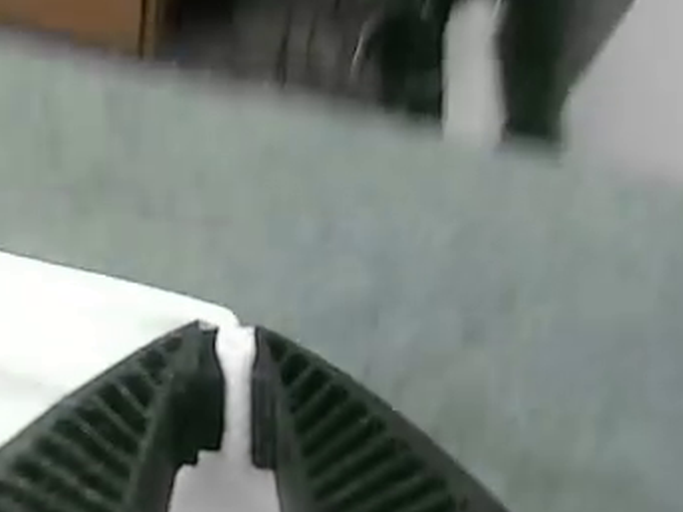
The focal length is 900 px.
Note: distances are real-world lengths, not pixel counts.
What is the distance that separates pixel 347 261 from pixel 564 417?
11.4 cm

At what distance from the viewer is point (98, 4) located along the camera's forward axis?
4.316 feet

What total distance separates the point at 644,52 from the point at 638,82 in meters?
0.035

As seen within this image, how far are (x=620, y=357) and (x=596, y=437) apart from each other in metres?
0.041

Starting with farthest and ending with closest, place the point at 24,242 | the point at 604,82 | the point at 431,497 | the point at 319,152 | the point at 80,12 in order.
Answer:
1. the point at 80,12
2. the point at 604,82
3. the point at 319,152
4. the point at 24,242
5. the point at 431,497

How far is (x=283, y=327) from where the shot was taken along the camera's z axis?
1.272ft

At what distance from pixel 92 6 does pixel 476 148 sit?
101.6 centimetres

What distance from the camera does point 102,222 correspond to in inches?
15.47

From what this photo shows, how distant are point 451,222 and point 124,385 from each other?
0.332 metres

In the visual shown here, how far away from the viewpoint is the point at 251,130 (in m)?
0.433

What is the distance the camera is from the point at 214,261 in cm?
39.6

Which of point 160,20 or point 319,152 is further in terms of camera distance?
point 160,20

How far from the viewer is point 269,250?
40.4cm

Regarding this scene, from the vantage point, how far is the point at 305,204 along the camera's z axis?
0.420 metres

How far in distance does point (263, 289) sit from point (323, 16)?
111.2 centimetres

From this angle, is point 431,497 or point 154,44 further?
point 154,44

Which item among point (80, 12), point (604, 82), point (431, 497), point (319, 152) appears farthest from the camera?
point (80, 12)

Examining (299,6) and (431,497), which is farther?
(299,6)

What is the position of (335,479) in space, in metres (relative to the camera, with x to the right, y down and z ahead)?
(-0.001, 0.024, 0.099)

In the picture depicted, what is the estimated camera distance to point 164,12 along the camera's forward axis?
4.412 ft

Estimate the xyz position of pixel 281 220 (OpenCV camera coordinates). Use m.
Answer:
(-0.027, -0.016, 0.413)

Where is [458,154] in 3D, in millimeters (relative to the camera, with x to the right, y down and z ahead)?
(59, -51, 453)

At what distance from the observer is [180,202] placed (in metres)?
0.406
